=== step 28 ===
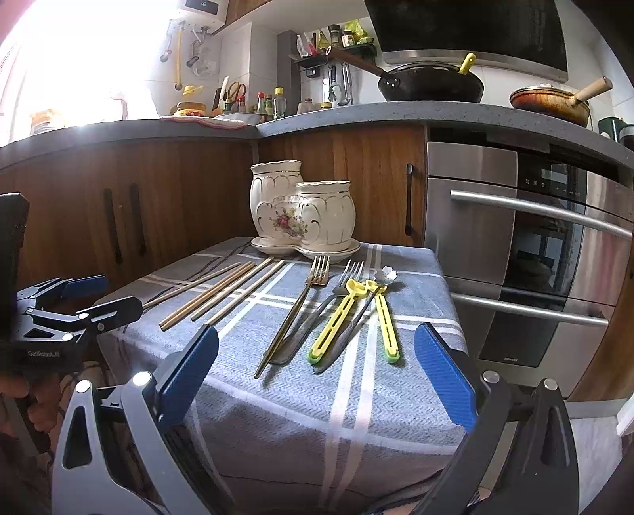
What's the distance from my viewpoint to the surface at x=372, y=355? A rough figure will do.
17 centimeters

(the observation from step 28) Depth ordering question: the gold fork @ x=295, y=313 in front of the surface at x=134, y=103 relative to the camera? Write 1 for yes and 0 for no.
1

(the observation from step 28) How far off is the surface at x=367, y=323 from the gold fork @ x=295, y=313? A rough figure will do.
7 centimeters

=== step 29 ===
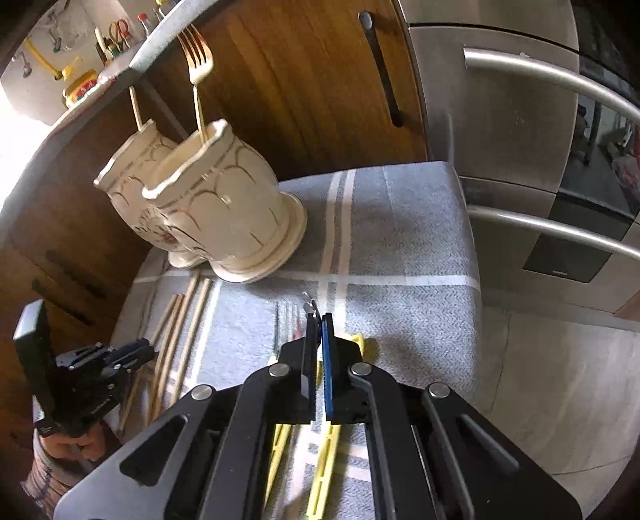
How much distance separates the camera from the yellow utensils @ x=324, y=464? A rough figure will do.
11 centimeters

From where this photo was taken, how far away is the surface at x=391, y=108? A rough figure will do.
24 centimeters

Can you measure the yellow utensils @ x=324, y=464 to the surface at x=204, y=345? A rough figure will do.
14 centimeters

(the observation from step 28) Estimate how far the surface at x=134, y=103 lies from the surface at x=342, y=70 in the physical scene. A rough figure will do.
92 centimeters

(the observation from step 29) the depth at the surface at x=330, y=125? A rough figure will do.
31 centimeters

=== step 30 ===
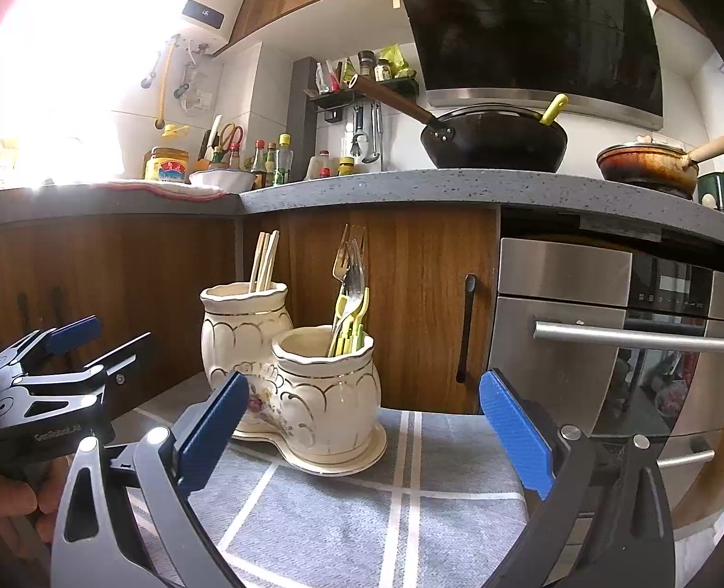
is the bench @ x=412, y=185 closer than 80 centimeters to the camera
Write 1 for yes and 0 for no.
1

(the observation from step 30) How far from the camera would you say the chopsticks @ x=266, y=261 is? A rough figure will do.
28 centimeters

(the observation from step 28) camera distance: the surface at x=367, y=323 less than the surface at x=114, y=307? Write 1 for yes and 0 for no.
0

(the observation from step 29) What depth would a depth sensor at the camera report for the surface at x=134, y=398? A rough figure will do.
19 centimeters

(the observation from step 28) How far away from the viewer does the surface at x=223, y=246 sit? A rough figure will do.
47 centimeters

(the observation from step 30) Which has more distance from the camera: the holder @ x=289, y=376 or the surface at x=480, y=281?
the surface at x=480, y=281

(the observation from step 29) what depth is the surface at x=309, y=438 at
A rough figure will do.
13 centimeters

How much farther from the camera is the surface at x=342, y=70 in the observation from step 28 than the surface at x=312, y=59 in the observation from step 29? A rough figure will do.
67 centimeters

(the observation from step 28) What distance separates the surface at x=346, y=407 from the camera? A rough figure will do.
12 centimeters

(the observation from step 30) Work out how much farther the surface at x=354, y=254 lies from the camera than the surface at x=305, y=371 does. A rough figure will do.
7 centimeters

